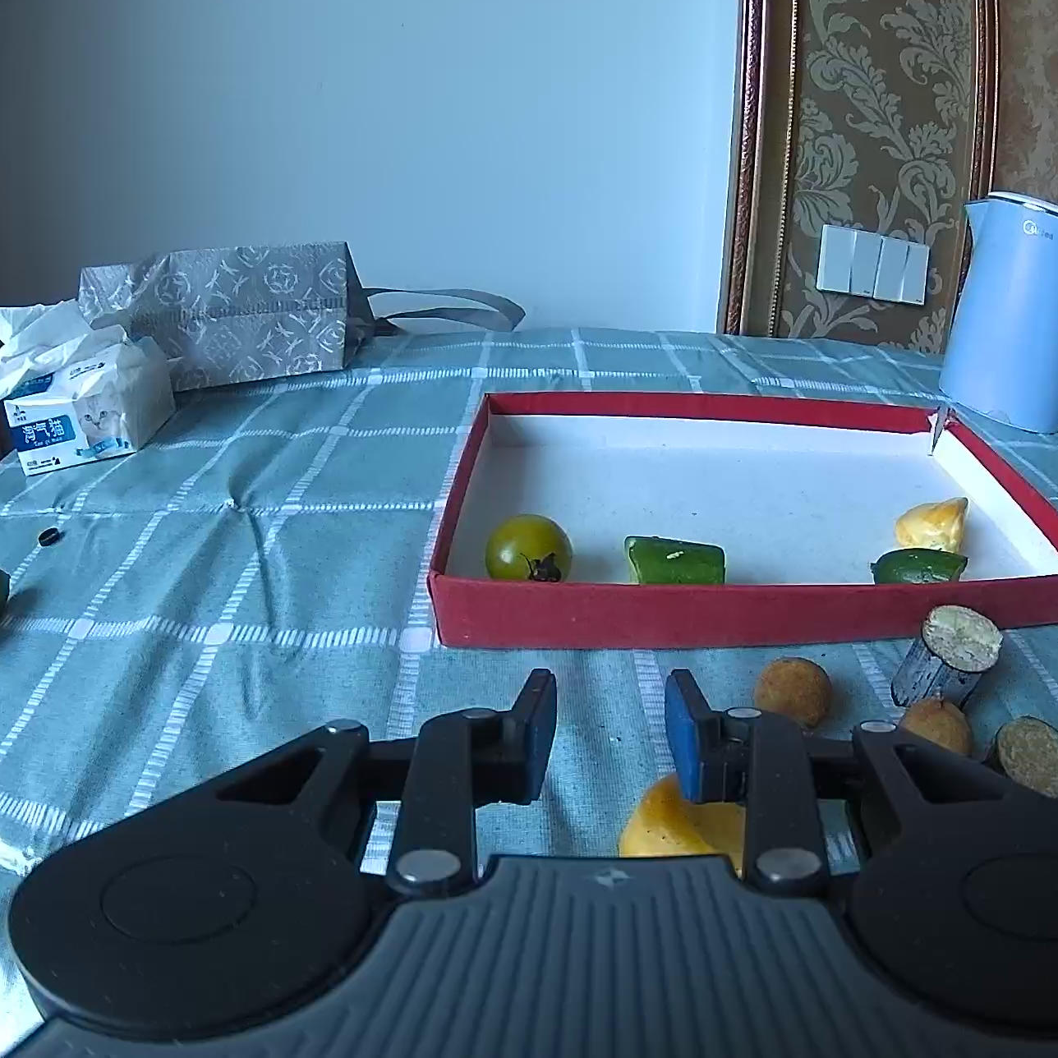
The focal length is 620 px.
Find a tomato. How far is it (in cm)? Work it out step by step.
Position in the image: (527, 548)
Edges: (486, 547), (571, 547)
Size in pixels = 571 - 486 = 85 px
Real size ≈ 3.3 cm
Distance = focal length · real size / size in pixels = 620 · 3.3 / 85 = 24.1 cm
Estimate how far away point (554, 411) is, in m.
0.367
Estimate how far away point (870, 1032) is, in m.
0.036
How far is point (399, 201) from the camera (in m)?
0.647
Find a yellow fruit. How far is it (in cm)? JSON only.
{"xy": [934, 526], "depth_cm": 27.5}
